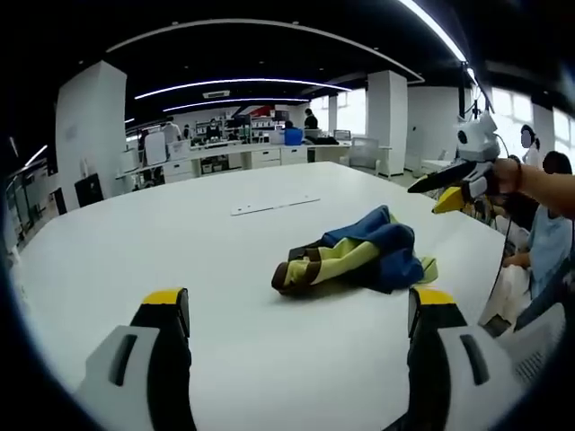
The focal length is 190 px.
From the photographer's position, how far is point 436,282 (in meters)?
0.26

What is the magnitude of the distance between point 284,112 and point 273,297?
5.73 m

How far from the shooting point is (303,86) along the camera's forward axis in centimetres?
588.5

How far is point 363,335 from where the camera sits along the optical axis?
0.648 ft

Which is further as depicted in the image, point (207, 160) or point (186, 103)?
point (186, 103)

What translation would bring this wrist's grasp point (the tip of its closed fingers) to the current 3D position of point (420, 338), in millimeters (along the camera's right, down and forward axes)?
(57, 6, -70)

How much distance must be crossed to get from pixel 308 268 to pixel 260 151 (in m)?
2.33

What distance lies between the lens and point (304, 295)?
27.1 centimetres

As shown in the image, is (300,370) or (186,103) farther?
(186,103)

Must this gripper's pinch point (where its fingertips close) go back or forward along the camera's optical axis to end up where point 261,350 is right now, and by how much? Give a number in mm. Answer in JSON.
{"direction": "forward", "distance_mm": 59}

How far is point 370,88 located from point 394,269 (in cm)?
518.3

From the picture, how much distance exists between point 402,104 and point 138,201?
5285 mm

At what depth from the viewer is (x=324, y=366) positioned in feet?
0.53

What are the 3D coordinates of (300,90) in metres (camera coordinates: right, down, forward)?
(0.163, -4.529, 6.135)

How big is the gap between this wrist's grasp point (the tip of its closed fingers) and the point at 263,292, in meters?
0.18

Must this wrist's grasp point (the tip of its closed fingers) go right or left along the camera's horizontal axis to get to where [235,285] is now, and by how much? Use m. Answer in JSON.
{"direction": "left", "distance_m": 0.098}

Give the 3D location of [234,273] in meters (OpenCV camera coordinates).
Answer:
(-0.111, 0.113, 0.314)

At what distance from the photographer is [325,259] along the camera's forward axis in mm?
290

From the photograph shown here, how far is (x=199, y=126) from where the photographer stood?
528.5 centimetres

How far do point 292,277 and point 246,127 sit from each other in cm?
617.5

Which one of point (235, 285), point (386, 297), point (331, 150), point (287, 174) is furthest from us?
point (331, 150)

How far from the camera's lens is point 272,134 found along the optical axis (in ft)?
9.70

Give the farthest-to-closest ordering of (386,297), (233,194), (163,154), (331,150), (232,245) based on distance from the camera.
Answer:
(331,150)
(163,154)
(233,194)
(232,245)
(386,297)

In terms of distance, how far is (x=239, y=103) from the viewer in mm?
6004

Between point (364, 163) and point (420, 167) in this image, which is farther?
point (420, 167)

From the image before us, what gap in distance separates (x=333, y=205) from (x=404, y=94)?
5.01 metres

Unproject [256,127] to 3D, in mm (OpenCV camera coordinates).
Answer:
(-1285, -2671, 5659)
